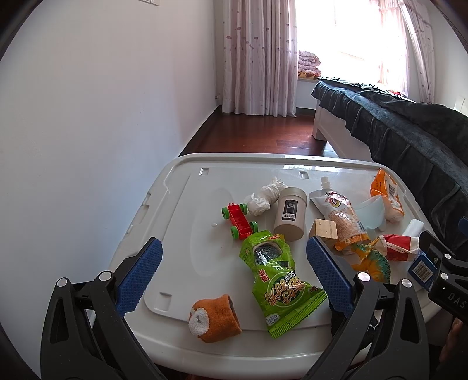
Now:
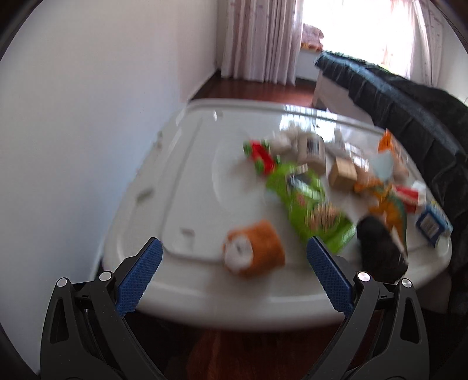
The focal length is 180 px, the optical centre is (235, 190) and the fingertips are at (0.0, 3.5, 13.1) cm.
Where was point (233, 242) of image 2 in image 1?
[195, 312]
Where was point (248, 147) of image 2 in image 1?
[226, 211]
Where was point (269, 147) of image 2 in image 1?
[247, 209]
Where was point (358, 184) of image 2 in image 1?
[339, 242]
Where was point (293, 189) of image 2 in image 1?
[259, 262]
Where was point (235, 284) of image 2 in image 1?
[200, 343]
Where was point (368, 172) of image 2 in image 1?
[351, 227]
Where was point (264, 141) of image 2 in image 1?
[242, 205]
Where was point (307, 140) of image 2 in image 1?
[285, 201]
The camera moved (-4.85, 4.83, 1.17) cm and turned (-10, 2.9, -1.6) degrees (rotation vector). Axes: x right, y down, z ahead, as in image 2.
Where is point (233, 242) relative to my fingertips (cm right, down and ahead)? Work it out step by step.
In image 1: (195, 312)
Lens distortion: too large to triangulate
Depth ≈ 14.7 cm
Right of the camera ≈ -0.2 cm
Down from the camera ≈ 4.4 cm
From the fingertips = (right, down, depth) - fingertips = (-0.2, 4.4, 14.7) - (0.0, 3.5, 13.1) = (-0.2, 0.9, 1.6) cm
Between the fingers? maybe
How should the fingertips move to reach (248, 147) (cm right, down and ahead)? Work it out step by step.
In image 1: (226, 211)
Lens distortion: small
With the camera's turn undone = (226, 211) rotated by (10, -2.9, 1.6) degrees = (217, 179)
Shift in y = 179 - 147 = 32 px
Pixels from centre = 179 - 190 = -11 px
Depth = (focal length * move down - pixels from centre * move ahead) / shift = (180 * 4.83 - (-11) * 1.17) / 32 = (869.4 - (-12.87)) / 32 = 882.27 / 32 = 27.6 cm
Right of the camera = (x - centre x) * depth / focal length = (248 - 235) * 27.6 / 180 = 2.0 cm
Down from the camera = (y - centre y) * depth / focal length = (147 - 190) * 27.6 / 180 = -6.6 cm
From the fingertips = (right, down, depth) - fingertips = (2.0, -6.6, 27.6) - (0.0, 3.5, 13.1) = (2.0, -10.1, 14.5) cm
Between the fingers? no
